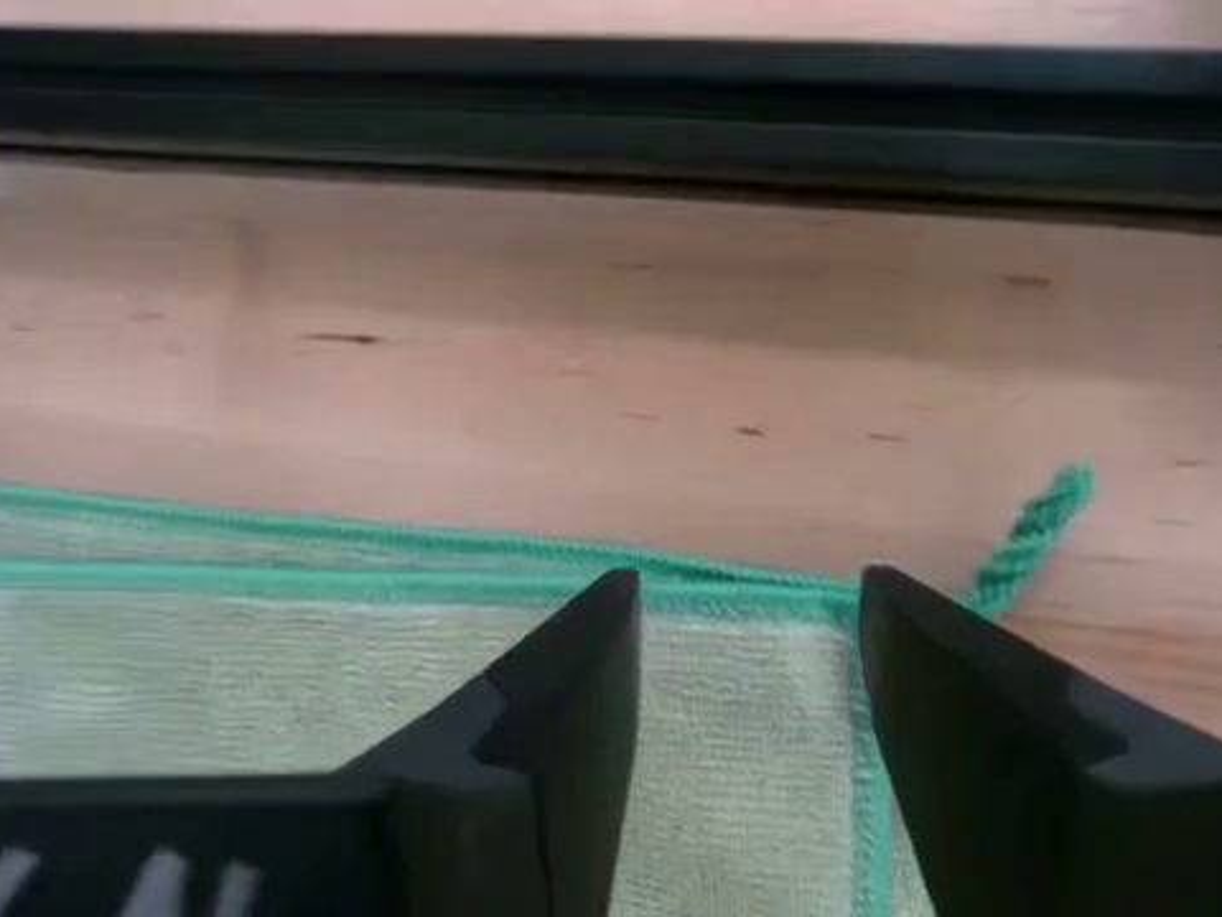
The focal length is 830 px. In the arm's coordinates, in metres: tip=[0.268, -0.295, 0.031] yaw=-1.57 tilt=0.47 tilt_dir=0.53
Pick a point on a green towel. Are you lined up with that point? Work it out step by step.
Green towel: at (98, 635)
Where the gripper would land: (793, 576)
Error right in the picture ≈ -0.149 m
Error up in the picture ≈ -0.017 m
Picture right, in the arm's axes = (cos(yaw), sin(yaw)) = (cos(-1.57), sin(-1.57)) = (0.001, -1.000)
Picture up, in the arm's axes = (-sin(yaw), cos(yaw)) = (1.000, 0.001)
Move = error right × picture right + error up × picture up = -0.149 × (0.001, -1.000) + (-0.017) × (1.000, 0.001) = (-0.017, 0.149) m
New position = tip + move = (0.268, -0.295) + (-0.017, 0.149) = (0.251, -0.146) m
Distance to move = √((-0.017)² + 0.149²) = 0.150 m
Lined up (within 0.02 m)? 0.150 ≥ 0.02, so no
